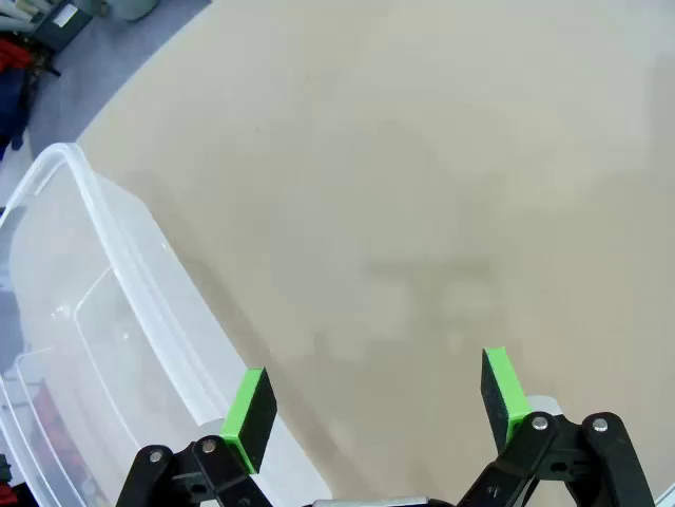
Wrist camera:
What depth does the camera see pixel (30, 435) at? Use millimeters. Roughly 271 mm.
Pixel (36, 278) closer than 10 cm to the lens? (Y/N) N
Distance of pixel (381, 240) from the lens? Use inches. Maybe 9.7 in.
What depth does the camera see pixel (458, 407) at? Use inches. That's 8.8 in.
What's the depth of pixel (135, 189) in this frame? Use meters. About 0.300 m from the camera.
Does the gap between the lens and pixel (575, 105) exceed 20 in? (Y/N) N
